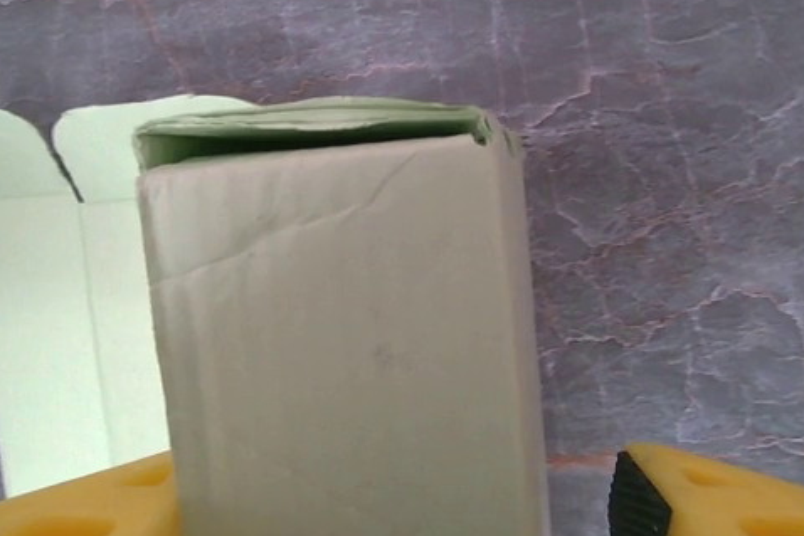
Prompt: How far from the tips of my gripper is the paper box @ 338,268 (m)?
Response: 0.041 metres

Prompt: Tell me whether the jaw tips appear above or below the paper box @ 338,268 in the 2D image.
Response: below

